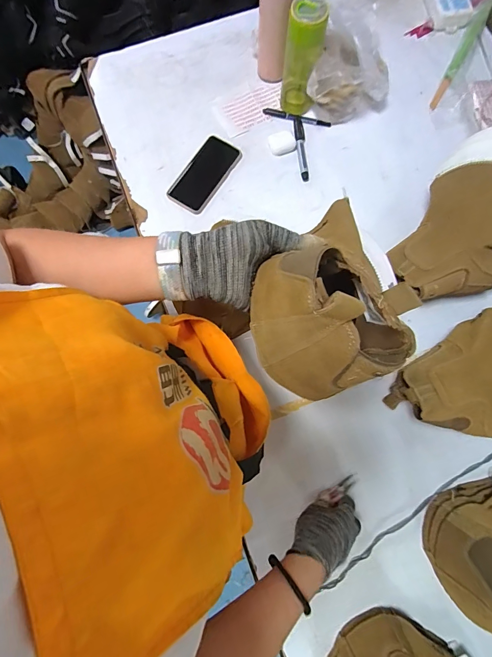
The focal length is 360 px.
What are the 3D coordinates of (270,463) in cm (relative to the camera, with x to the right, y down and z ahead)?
(4.3, 23.9, 63.1)

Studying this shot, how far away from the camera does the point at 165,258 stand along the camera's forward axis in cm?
33.5

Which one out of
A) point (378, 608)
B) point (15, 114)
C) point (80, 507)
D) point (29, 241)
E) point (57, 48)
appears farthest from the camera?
point (15, 114)

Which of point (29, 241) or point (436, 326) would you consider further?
point (436, 326)

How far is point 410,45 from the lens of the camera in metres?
0.810

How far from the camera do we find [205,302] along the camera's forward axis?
21.08 inches

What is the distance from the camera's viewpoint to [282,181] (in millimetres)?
729

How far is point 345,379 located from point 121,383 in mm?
171

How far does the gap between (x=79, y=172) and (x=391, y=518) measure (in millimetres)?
1667

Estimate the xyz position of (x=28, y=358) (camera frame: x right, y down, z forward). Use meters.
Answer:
(-0.125, 0.017, 0.205)

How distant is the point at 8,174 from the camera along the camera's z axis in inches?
59.73

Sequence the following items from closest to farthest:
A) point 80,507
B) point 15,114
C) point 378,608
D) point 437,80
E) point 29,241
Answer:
point 80,507 → point 29,241 → point 378,608 → point 437,80 → point 15,114

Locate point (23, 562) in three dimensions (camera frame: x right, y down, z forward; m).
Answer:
(-0.098, 0.103, 0.157)

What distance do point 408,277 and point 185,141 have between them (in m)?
0.524

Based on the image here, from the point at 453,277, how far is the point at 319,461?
0.381m

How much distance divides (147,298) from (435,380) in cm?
42.8

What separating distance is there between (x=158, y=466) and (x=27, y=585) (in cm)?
9.8

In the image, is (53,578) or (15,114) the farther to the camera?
(15,114)

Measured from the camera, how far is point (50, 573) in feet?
0.534

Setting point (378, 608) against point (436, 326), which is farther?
point (436, 326)

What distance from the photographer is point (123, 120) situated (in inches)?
30.14

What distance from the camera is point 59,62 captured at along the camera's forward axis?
1.385 meters

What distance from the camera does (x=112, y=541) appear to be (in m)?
0.191
